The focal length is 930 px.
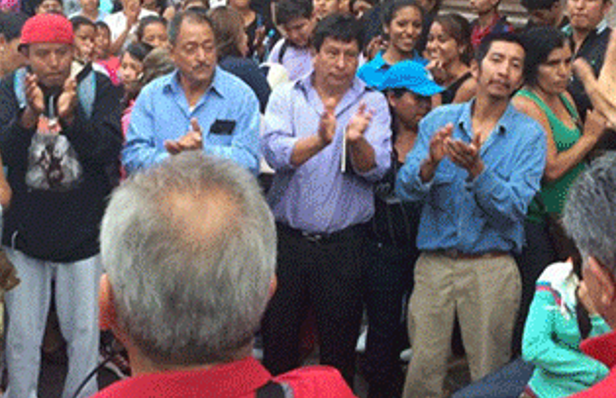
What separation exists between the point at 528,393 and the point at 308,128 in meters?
1.61

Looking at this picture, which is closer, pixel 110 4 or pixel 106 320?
pixel 106 320

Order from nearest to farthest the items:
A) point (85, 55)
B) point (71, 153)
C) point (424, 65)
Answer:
point (71, 153), point (424, 65), point (85, 55)

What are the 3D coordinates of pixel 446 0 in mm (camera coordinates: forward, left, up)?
(8893, -1295, 1863)

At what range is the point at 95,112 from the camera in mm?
4114

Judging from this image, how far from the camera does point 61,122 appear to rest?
3.99 metres

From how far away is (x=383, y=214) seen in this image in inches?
174

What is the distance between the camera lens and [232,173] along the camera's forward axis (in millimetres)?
1601

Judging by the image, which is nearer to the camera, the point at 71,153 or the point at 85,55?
the point at 71,153

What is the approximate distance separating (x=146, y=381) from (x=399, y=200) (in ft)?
9.95

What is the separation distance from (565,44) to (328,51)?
1103 millimetres

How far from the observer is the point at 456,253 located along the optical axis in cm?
405

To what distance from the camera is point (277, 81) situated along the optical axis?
6.07m

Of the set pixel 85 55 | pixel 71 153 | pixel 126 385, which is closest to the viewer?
pixel 126 385

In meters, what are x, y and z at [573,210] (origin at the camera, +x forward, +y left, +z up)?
(1.79, -0.50, -0.02)

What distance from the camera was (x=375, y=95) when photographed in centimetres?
432

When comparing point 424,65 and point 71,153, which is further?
point 424,65

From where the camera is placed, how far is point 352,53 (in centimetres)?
425

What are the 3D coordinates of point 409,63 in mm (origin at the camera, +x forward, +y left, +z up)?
(4521, -482, 649)

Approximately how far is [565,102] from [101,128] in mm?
2182

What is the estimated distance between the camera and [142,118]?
4.16 m

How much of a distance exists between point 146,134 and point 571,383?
2.10 m

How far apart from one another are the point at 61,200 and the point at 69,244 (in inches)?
7.6
